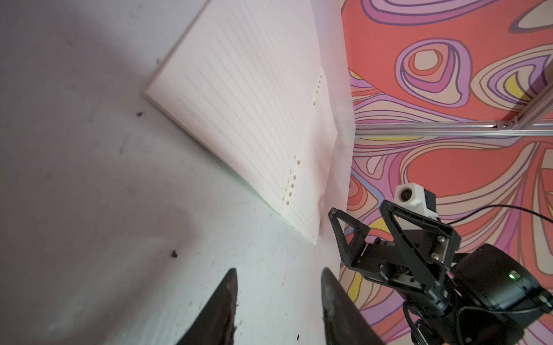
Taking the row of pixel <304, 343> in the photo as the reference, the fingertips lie above it.
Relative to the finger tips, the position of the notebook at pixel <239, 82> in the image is higher.
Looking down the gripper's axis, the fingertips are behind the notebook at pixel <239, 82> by 7.2cm.
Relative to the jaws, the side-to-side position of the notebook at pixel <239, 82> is 2.5cm to the left.
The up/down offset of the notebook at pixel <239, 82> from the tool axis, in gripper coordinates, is 7.9cm up.
